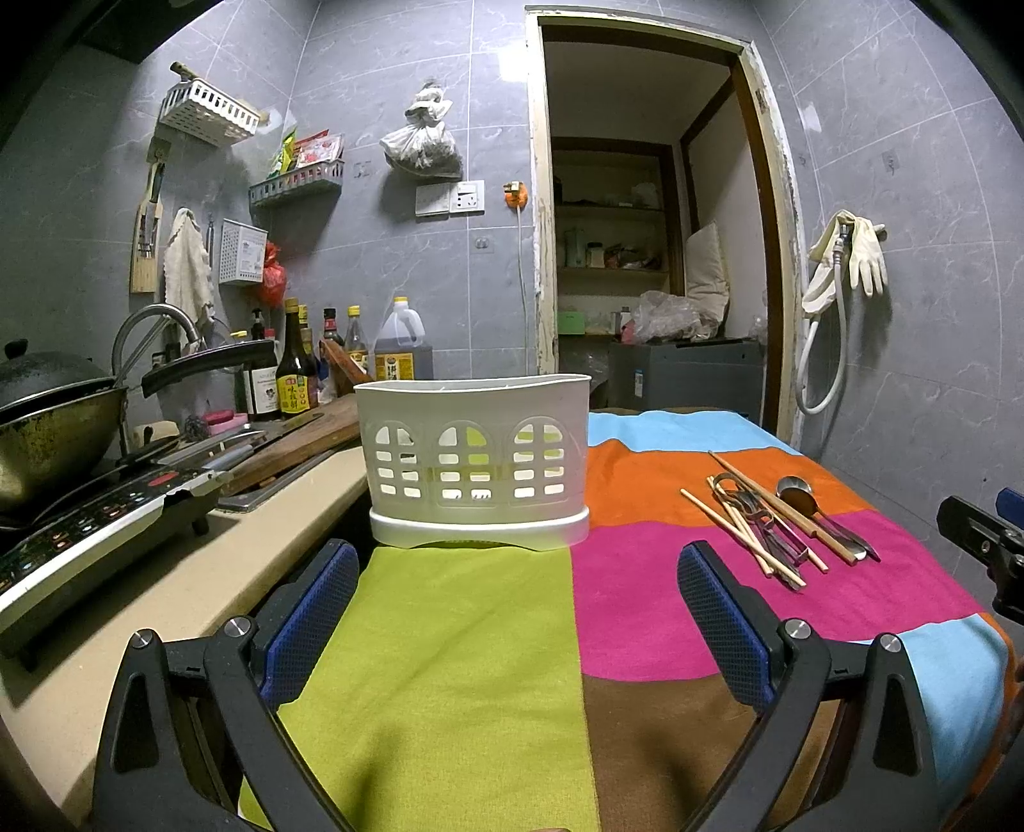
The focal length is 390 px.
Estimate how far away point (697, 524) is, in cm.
31.5
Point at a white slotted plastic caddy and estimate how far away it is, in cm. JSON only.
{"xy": [477, 461], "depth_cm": 28.0}
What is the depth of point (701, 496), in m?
0.366
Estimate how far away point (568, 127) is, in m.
1.768
